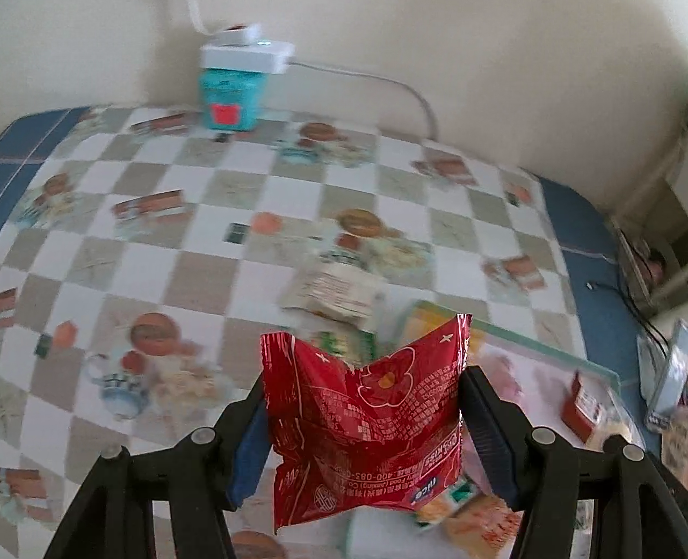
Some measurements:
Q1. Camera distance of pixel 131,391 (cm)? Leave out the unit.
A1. 22.8

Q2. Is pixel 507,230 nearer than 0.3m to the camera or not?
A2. no

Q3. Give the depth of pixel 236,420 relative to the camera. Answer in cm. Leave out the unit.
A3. 8.0

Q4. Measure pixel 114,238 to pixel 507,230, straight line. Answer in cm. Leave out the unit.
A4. 49.3

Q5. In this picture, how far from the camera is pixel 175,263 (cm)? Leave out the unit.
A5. 29.8

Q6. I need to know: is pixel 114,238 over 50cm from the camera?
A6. no

